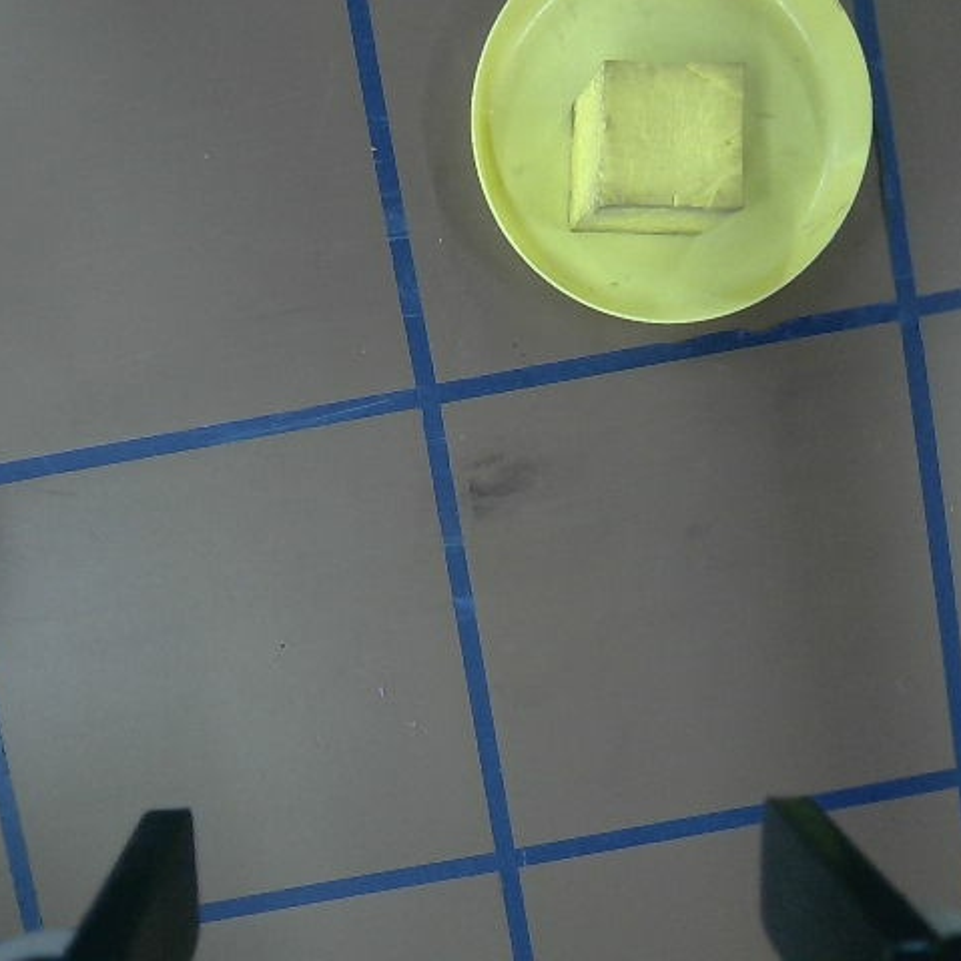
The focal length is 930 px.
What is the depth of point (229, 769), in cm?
47.0
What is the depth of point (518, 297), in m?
0.451
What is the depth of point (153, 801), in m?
0.471
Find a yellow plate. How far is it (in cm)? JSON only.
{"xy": [795, 47], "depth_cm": 43.9}
